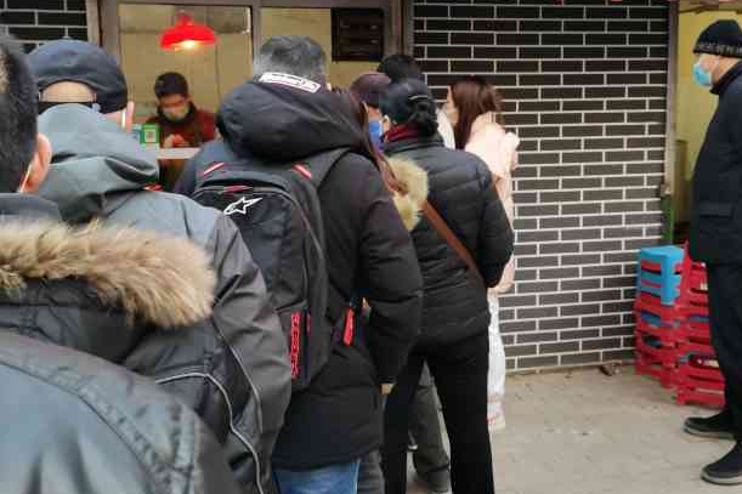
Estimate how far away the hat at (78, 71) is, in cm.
161.5
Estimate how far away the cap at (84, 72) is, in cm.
161.5
